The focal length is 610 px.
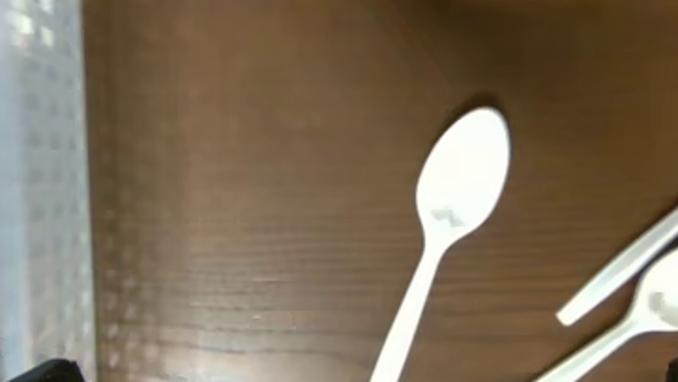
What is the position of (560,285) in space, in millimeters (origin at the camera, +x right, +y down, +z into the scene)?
(109, 46, 293)

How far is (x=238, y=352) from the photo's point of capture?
29.0cm

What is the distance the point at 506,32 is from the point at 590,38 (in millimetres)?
42

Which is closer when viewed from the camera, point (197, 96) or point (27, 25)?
point (27, 25)

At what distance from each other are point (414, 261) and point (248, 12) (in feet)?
0.47

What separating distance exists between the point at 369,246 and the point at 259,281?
5.5 cm

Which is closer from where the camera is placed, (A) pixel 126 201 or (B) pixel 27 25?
(B) pixel 27 25

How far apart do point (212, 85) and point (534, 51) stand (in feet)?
0.51

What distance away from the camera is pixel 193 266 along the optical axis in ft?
0.95

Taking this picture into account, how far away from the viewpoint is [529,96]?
0.29 metres

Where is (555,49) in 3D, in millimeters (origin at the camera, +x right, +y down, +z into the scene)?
(105, -69, 290)

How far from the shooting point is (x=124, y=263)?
0.29 m

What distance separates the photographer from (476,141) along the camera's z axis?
11.37 inches

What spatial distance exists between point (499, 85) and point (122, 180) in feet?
0.60

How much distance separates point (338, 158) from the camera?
0.29 metres

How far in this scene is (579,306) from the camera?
0.962ft

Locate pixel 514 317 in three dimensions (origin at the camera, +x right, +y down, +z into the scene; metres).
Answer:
(0.085, 0.061, 0.293)

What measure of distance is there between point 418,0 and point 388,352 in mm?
169

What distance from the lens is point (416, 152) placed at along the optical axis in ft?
0.95

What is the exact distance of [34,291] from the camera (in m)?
0.25

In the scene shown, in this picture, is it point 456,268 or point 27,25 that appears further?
point 456,268
